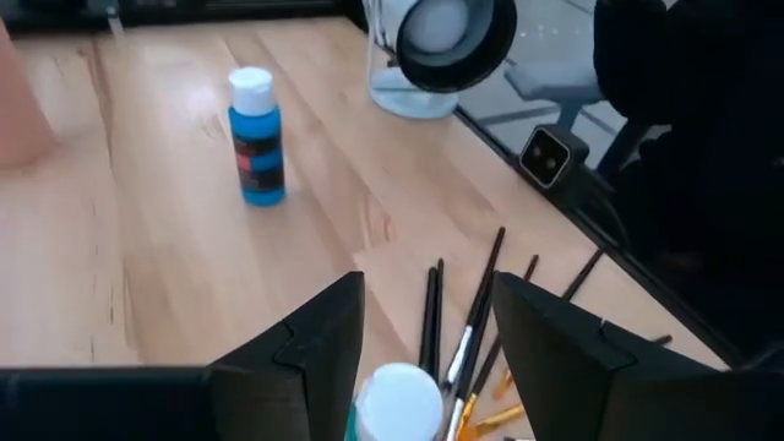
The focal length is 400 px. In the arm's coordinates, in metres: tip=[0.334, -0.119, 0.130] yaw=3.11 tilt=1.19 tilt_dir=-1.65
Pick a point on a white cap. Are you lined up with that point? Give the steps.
White cap: pixel (398, 404)
Spot straight below the gripper: (414, 356)
Offset right in the image ≈ -0.005 m
Offset up in the image ≈ -0.016 m
Image right, in the arm's axes = (cos(yaw), sin(yaw)) = (cos(3.11), sin(3.11)) = (-1.000, 0.032)
Image up, in the arm's axes = (-sin(yaw), cos(yaw)) = (-0.032, -1.000)
Move = offset right × image right + offset up × image up = -0.005 × (-1.000, 0.032) + (-0.016) × (-0.032, -1.000) = (0.006, 0.016) m
Goal = tip + move = (0.334, -0.119) + (0.006, 0.016) = (0.340, -0.103) m
Length of the move = √(0.006² + 0.016²) = 0.017 m
Lined up (within 0.02 m)? 0.017 < 0.02, so yes
